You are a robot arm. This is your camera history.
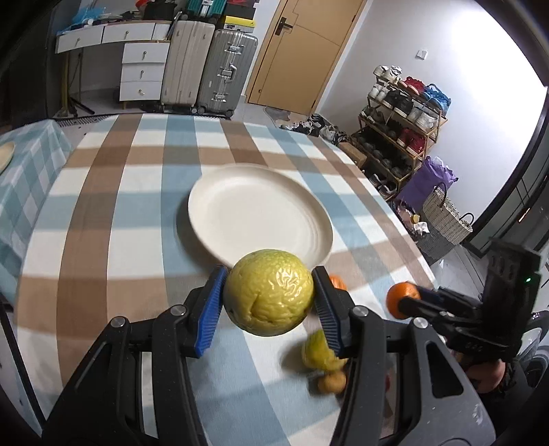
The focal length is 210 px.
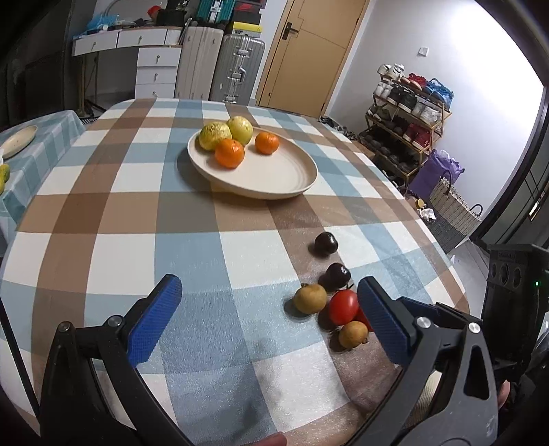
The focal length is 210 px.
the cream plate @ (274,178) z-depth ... 33.6 cm
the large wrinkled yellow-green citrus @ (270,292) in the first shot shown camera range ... 9.2 cm
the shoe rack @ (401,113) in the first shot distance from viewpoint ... 134.7 cm
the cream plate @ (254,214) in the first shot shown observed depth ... 32.1 cm
